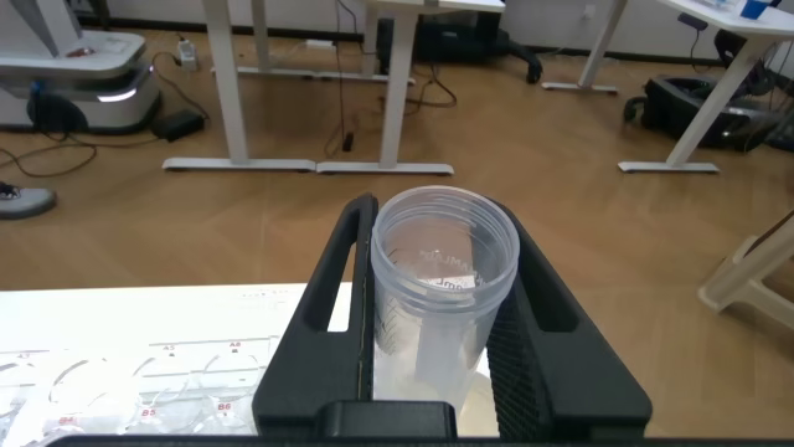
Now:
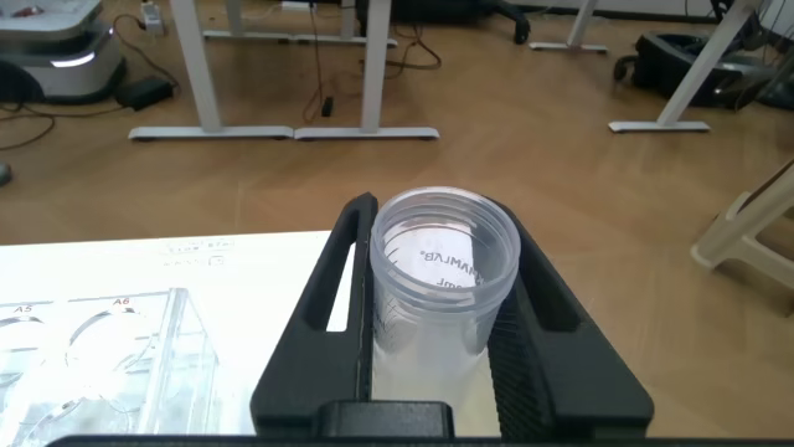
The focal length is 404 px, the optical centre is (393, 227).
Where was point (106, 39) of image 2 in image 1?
[146, 76]
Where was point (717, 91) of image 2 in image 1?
[726, 133]
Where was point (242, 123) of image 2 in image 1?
[267, 156]
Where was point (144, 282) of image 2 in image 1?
[224, 322]
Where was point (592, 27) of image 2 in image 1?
[603, 69]
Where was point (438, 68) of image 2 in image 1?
[454, 107]
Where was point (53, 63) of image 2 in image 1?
[100, 98]
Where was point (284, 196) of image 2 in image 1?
[306, 227]
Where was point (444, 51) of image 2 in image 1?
[460, 90]
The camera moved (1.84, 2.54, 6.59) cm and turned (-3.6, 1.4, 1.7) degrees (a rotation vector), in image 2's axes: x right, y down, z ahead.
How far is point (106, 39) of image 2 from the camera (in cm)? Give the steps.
In image 1: (146, 76)
Lens distortion: small
Corrected for the turn = (146, 76) rotated by (3.6, -1.4, -1.7) degrees = (121, 52)
Parallax in x = 121 - 106 = 15 px
Pixels from centre = 121 - 393 = -272 px
Depth = (focal length × move right - pixels from centre × move ahead) / parallax = (404 × 1.84 - (-272) × 6.59) / 15 = (743.36 - (-1792.48)) / 15 = 2535.84 / 15 = 169.1 cm
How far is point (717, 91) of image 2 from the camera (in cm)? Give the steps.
In image 1: (726, 133)
Lens distortion: small
Corrected for the turn = (726, 133) rotated by (3.6, -1.4, -1.7) degrees = (712, 98)
Parallax in y = 98 - 91 = 7 px, too small to triangulate
Depth by eye ≈ 214.4 cm
